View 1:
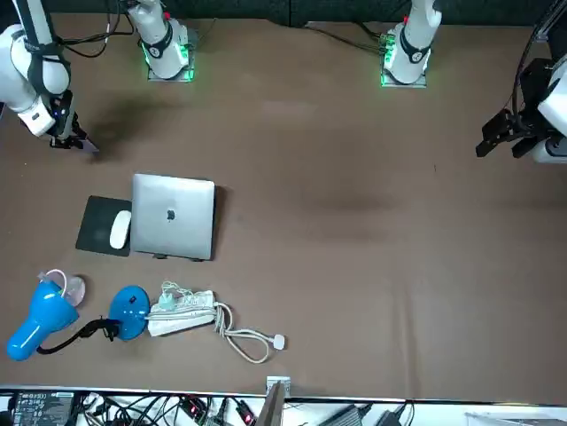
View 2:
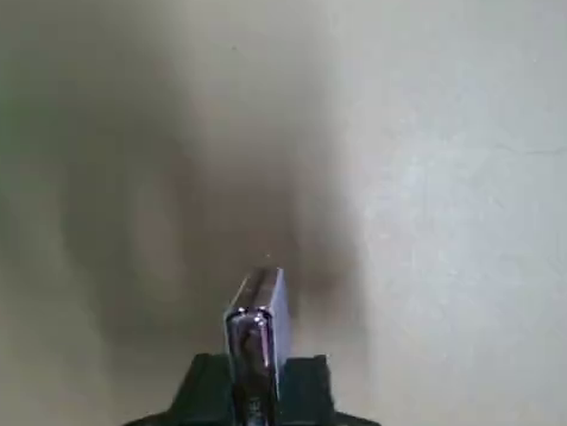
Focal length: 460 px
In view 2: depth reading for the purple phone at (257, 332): 12.6 cm
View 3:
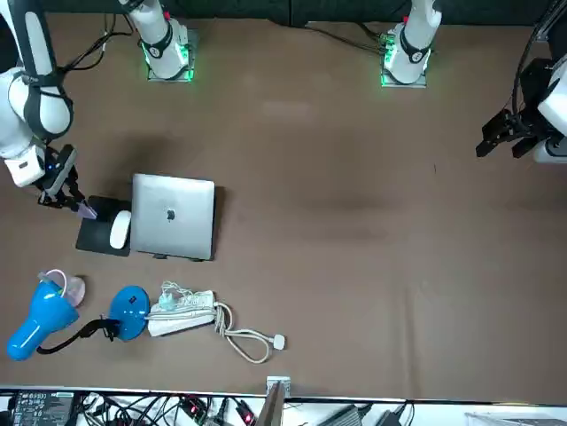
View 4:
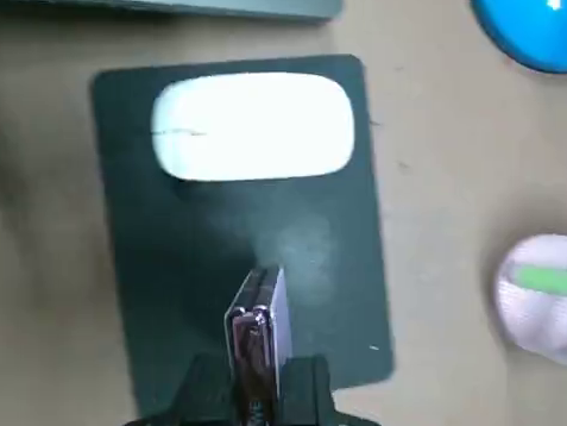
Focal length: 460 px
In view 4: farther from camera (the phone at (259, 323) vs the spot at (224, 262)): The spot at (224, 262)
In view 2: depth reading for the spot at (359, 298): 22.2 cm
